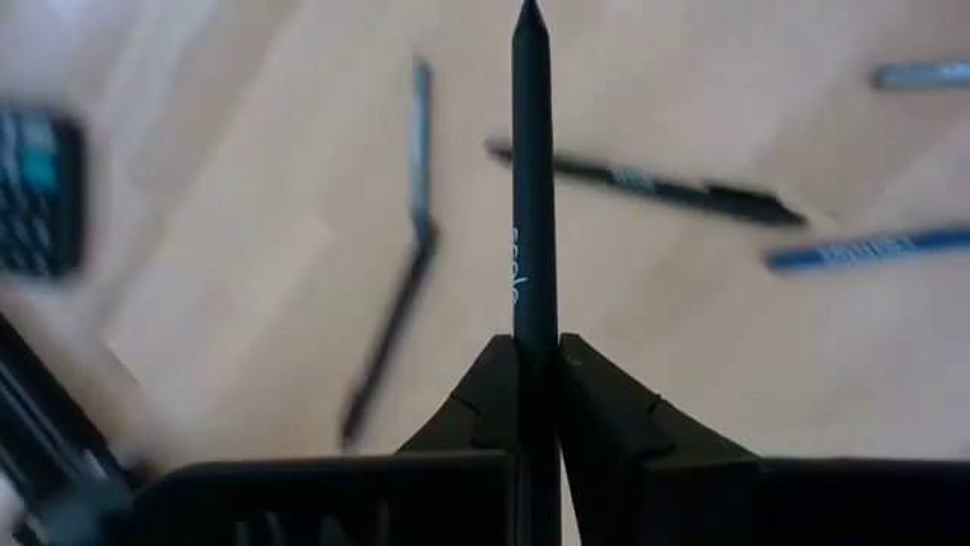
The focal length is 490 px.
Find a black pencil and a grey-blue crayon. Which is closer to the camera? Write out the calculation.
Black pencil: at (534, 203), depth ~ 9.8 cm
Grey-blue crayon: at (422, 69), depth ~ 25.8 cm
Compare the depths: 9.8 < 25.8
Closer to the camera: black pencil
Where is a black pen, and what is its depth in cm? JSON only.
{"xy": [749, 205], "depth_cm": 21.8}
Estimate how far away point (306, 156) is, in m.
0.284
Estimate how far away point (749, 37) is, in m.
0.213
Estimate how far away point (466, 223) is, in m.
0.261
